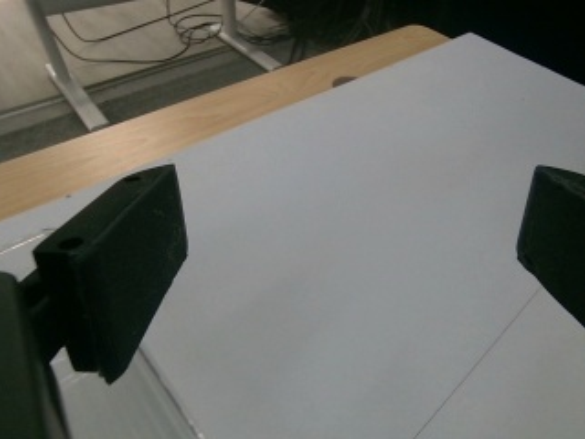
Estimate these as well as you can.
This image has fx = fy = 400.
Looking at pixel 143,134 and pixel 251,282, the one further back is pixel 143,134.
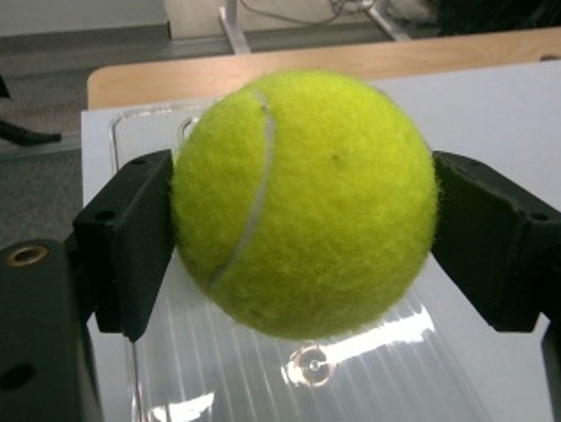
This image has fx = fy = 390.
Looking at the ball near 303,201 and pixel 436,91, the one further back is pixel 436,91.
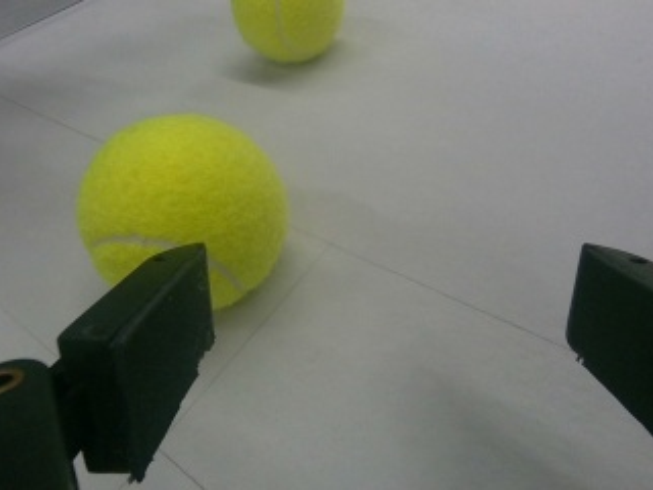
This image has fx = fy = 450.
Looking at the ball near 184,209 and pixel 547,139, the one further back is pixel 547,139.
